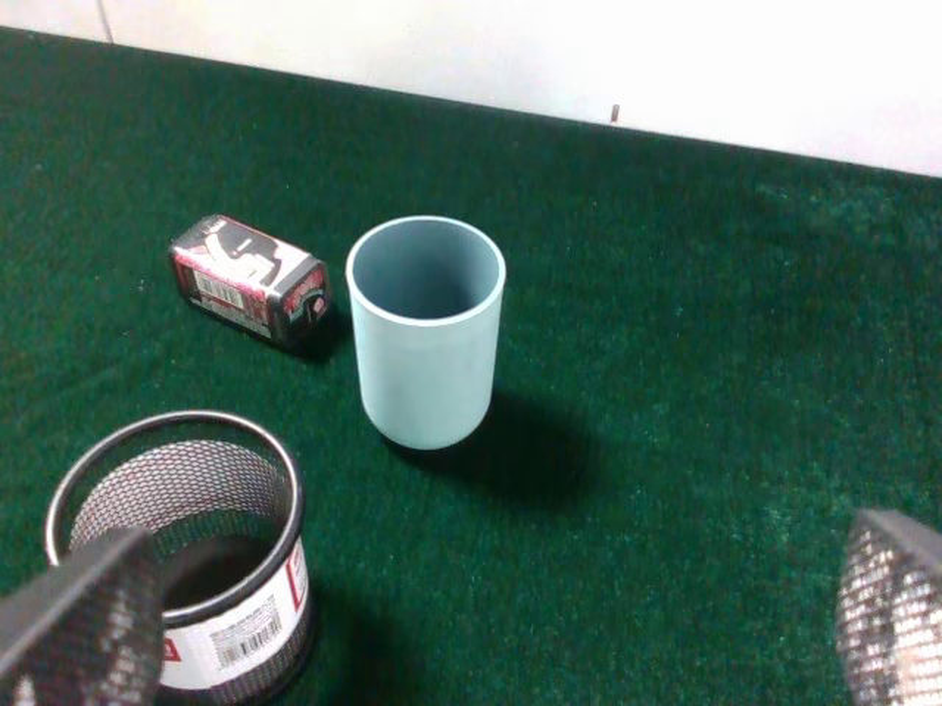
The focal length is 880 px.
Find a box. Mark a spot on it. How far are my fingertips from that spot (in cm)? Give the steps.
Where the fingertips would meet: pixel (502, 585), depth ≈ 12.0 cm
Box: pixel (253, 280), depth ≈ 47.9 cm
Ahead = object depth - fingertip depth = 47.9 - 12.0 = 35.9 cm
Right of the fingertips ≈ -12.0 cm
Down from the fingertips ≈ -7.3 cm
Straight-line distance = √(ahead² + right² + down²) = √(35.9² + (-12.0)² + (-7.3)²) = 38.5 cm
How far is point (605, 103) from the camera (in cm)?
65.2
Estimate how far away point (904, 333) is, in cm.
52.5
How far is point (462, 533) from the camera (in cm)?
42.7
